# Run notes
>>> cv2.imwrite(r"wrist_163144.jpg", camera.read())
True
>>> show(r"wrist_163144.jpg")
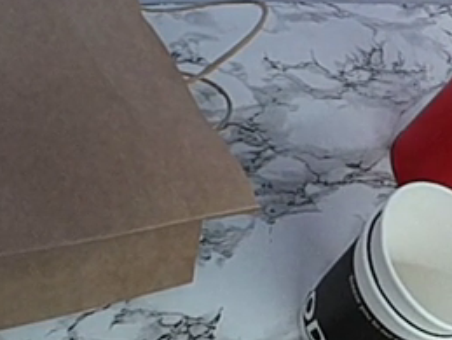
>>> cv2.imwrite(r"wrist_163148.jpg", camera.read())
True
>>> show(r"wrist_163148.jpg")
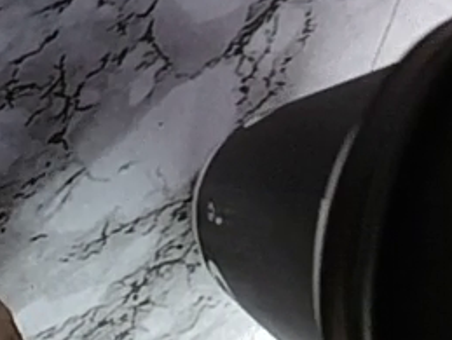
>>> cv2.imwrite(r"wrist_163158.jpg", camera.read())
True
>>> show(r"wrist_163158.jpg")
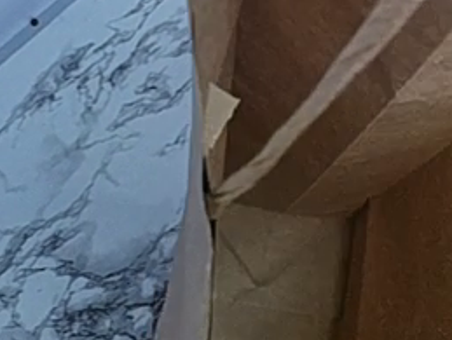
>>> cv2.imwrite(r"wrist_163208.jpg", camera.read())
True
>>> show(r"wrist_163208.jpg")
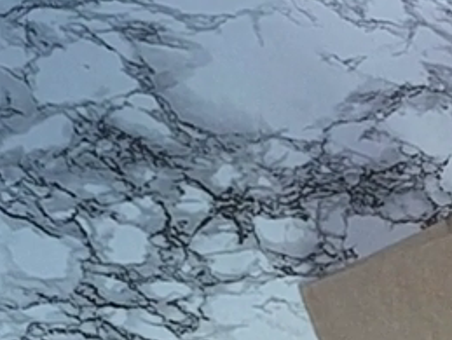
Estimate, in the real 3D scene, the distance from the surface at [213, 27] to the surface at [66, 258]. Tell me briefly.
Estimated: 0.17 m.
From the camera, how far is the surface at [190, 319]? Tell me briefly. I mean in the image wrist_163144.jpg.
Around 0.37 m.
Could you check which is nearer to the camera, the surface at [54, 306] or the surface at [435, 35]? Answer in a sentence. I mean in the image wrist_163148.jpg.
The surface at [435, 35] sits closer.
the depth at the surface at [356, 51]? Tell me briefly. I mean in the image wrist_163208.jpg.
Looks like 0.39 m.
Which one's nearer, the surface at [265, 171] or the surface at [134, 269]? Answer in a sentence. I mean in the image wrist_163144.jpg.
The surface at [134, 269] sits closer.
